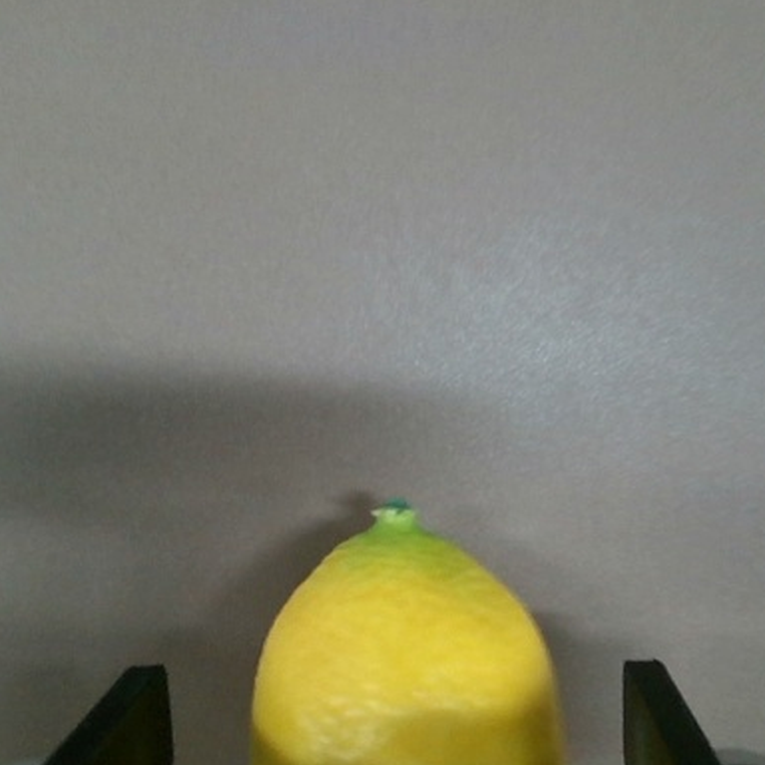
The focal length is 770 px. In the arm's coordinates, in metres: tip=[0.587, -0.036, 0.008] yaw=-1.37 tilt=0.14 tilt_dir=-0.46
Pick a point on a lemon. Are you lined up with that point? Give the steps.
Lemon: pixel (409, 700)
Going straight down, the gripper lands at: (398, 674)
Error right in the image ≈ 0.001 m
Error up in the image ≈ 0.011 m (measured in the arm's xy plane; from this camera angle, the point appears below the landing spot)
Image right, in the arm's axes = (cos(yaw), sin(yaw)) = (cos(-1.37), sin(-1.37)) = (0.199, -0.980)
Image up, in the arm's axes = (-sin(yaw), cos(yaw)) = (0.980, 0.199)
Move = error right × image right + error up × image up = 0.001 × (0.199, -0.980) + 0.011 × (0.980, 0.199) = (0.011, 0.001) m
New position = tip + move = (0.587, -0.036) + (0.011, 0.001) = (0.598, -0.035) m
Length of the move = √(0.011² + 0.001²) = 0.011 m
Lined up (within 0.02 m)? 0.011 < 0.02, so yes
